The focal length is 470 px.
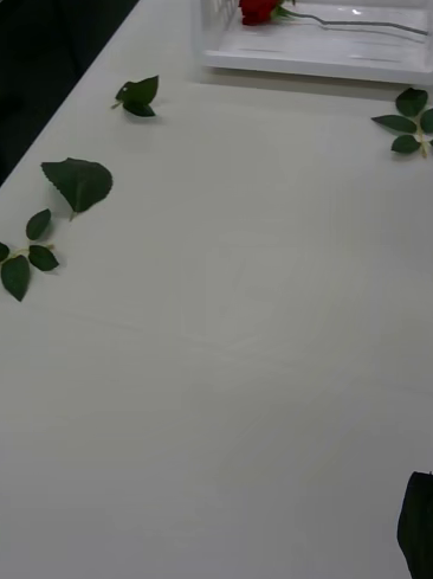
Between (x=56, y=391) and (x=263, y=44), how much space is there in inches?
24.61

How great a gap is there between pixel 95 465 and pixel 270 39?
2.252ft

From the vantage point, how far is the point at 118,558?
0.353 m

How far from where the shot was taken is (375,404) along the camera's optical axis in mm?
408

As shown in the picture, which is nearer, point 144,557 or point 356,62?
point 144,557

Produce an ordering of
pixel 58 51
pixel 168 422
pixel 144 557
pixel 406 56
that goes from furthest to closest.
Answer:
pixel 58 51, pixel 406 56, pixel 168 422, pixel 144 557

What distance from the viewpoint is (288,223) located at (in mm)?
524

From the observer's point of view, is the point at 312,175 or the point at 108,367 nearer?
the point at 108,367

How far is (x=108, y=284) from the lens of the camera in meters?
0.488

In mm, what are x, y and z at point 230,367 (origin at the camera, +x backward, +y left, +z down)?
(-432, -12, 71)

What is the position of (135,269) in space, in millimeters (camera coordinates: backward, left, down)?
(-499, 88, -22)

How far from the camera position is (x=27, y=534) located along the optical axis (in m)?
0.363

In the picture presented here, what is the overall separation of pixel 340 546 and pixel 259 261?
10.44 inches

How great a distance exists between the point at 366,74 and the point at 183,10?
0.396 metres

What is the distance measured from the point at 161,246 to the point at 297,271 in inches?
5.92

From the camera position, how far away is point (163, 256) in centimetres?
50.6

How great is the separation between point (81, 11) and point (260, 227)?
2.514m

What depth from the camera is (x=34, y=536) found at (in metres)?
0.362

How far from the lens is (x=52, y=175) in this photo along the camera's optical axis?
1.786ft

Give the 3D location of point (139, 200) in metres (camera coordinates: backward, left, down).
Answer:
(-0.555, 0.094, -0.108)

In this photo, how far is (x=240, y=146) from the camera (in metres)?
0.601

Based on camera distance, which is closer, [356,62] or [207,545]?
[207,545]

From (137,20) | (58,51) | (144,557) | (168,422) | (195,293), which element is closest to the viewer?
(144,557)
